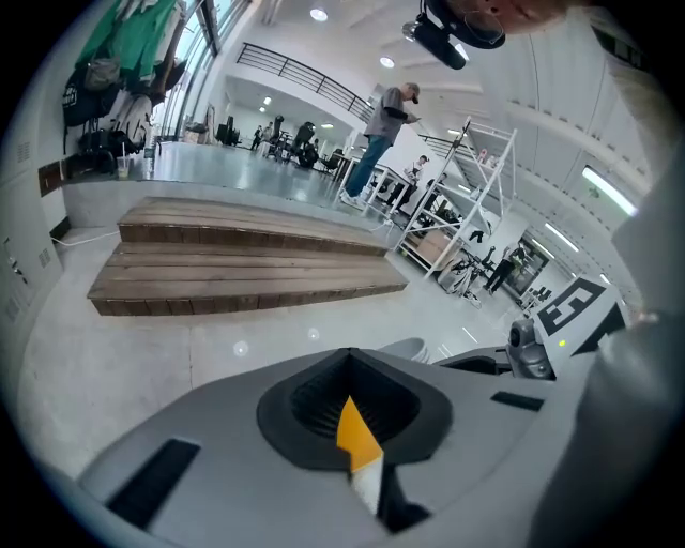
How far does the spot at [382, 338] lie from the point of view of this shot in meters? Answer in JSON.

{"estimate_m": 0.797}

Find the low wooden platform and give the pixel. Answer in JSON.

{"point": [246, 257]}

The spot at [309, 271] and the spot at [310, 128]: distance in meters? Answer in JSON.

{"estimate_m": 3.794}

